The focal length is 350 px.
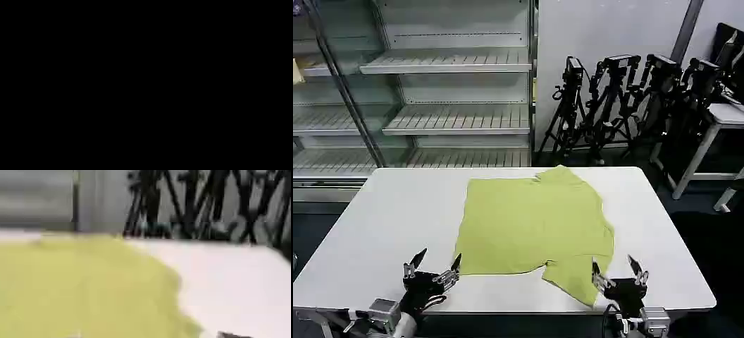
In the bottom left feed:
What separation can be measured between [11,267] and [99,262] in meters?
0.132

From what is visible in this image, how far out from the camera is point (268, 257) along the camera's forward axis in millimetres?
649

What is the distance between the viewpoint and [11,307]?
1.352 ft

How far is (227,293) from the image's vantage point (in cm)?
49.7

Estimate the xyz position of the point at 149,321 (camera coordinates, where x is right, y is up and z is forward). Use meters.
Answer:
(0.005, -0.081, 0.408)

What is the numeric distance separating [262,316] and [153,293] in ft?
0.478

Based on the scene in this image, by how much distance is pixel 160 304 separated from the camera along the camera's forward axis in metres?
0.448

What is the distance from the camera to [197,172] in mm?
1297

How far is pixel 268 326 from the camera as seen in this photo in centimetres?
42.4

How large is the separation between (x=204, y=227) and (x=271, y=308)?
2.982 feet

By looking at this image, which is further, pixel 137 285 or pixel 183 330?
pixel 137 285

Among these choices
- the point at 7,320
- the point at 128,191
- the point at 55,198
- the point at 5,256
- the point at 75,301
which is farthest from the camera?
the point at 128,191

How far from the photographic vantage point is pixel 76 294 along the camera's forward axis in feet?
1.499

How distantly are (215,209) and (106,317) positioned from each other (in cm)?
103.0

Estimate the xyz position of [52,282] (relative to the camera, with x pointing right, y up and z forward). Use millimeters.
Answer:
(-130, -40, 482)

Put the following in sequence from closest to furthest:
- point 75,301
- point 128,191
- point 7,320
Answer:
point 7,320 → point 75,301 → point 128,191

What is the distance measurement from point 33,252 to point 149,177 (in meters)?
0.677

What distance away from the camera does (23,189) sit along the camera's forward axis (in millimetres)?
1191

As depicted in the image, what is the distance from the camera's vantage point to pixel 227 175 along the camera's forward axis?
1.339 meters

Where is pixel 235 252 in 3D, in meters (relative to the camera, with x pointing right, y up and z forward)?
(0.168, 0.001, 0.649)

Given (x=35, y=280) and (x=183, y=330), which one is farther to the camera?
(x=35, y=280)

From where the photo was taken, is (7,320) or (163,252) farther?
(163,252)

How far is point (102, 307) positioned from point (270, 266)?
1.069 ft
